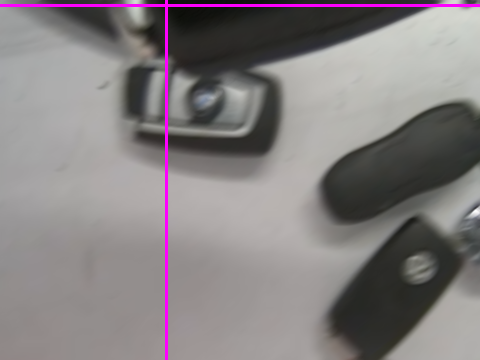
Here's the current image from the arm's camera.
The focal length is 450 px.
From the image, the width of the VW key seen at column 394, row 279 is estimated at 1.4 inches.
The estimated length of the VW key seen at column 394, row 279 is 2.5 inches.
